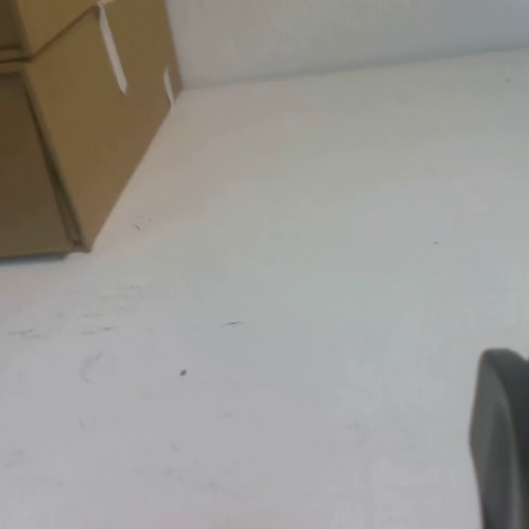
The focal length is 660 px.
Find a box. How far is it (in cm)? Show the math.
Pixel: (34, 143)
Edge pixels: (43, 50), (57, 253)
Size in the image = sqrt((57 - 43)^2 + (253 - 50)^2) = 203 px
True size ≈ 13.7 cm
Depth = focal length * true size / size in the image = 660 * 13.7 / 203 = 44.5 cm
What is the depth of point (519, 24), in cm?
71.5
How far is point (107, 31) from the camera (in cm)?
54.1
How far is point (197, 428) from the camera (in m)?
0.324
